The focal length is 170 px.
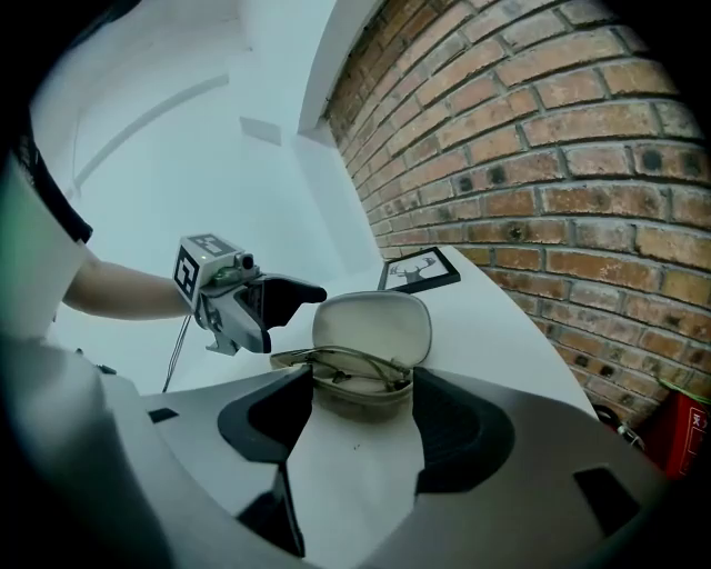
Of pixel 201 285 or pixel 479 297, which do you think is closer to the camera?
pixel 201 285

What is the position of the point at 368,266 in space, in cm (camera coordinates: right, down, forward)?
(5.8, -8.7, 83.3)

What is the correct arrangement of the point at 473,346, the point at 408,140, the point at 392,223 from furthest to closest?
the point at 392,223, the point at 408,140, the point at 473,346

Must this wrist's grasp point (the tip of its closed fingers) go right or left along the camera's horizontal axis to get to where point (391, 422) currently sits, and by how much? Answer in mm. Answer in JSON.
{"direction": "right", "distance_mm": 35}

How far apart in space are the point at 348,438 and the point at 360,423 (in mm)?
16

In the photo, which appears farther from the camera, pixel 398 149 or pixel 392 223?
pixel 392 223

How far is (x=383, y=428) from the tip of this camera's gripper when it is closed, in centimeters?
7.0

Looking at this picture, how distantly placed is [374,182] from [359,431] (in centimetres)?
70.3

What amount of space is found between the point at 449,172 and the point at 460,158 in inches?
1.82

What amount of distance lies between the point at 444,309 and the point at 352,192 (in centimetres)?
71.1

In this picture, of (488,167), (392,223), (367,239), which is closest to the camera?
(488,167)

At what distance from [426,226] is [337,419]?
524mm

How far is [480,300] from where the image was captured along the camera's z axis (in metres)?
0.196

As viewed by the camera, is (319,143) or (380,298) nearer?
(380,298)

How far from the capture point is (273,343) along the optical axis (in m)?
0.333

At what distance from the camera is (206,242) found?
6.76 inches

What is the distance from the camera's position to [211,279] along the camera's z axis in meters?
0.165

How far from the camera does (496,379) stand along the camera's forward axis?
10.4cm

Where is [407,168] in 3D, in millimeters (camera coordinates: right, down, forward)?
(149, -342, 430)

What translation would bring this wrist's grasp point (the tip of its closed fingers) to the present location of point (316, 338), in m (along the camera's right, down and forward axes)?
(-0.048, 0.020, 0.109)

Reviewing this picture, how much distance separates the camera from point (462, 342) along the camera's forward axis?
155 millimetres

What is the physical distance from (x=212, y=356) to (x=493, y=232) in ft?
2.701

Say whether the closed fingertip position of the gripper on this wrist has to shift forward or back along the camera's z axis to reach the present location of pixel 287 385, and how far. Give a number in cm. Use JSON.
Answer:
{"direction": "back", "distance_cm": 2.8}

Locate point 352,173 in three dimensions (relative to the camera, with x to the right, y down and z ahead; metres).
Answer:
(-0.018, -0.496, 0.679)

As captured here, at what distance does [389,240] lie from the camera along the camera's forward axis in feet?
2.298

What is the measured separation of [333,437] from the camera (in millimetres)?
116

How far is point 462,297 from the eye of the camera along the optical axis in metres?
0.219
